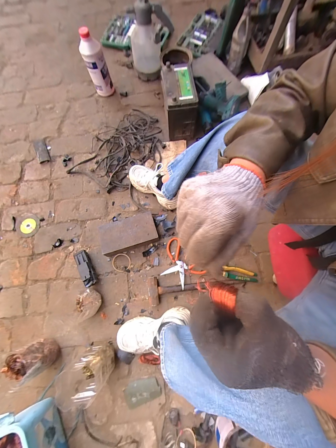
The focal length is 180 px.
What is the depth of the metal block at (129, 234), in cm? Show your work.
Endpoints: (100, 243), (155, 225)
Physical size: about 23.0 cm
Size in the image = sqrt((155 - 100)^2 + (243 - 225)^2) = 58 px
Distance from the camera = focal length * physical size / size in the image = 180 * 23.0 / 58 = 71.4 cm
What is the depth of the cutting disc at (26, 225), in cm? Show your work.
Endpoints: (14, 225), (40, 225)
Physical size: about 10.8 cm
Size in the image = 40 - 14 = 26 px
Distance from the camera = focal length * physical size / size in the image = 180 * 10.8 / 26 = 74.8 cm
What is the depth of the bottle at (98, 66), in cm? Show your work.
Endpoints: (81, 26), (110, 95)
Physical size: about 31.4 cm
Size in the image = sqrt((110 - 81)^2 + (95 - 26)^2) = 75 px
Distance from the camera = focal length * physical size / size in the image = 180 * 31.4 / 75 = 75.4 cm
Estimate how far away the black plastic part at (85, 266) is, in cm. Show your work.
Endpoints: (79, 251), (92, 285)
Physical size: about 14.1 cm
Size in the image = sqrt((92 - 79)^2 + (285 - 251)^2) = 36 px
Distance from the camera = focal length * physical size / size in the image = 180 * 14.1 / 36 = 70.5 cm
